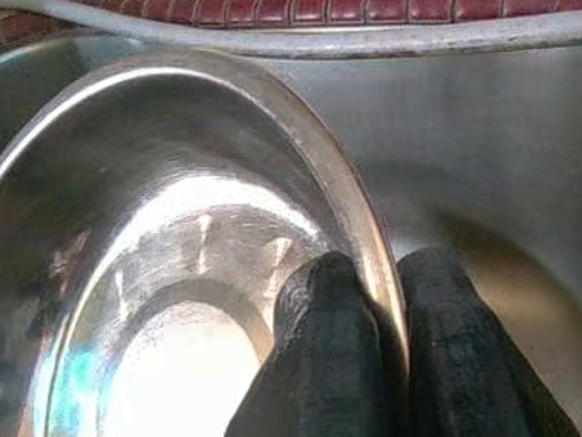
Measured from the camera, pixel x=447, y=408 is 6.3 centimetres away.
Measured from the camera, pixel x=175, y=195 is 16.7 centimetres away.
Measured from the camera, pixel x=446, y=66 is 22.7 centimetres away.
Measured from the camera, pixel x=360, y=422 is 5.9 centimetres away.
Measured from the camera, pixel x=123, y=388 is 16.9 centimetres away.
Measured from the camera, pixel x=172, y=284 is 16.5 centimetres away.
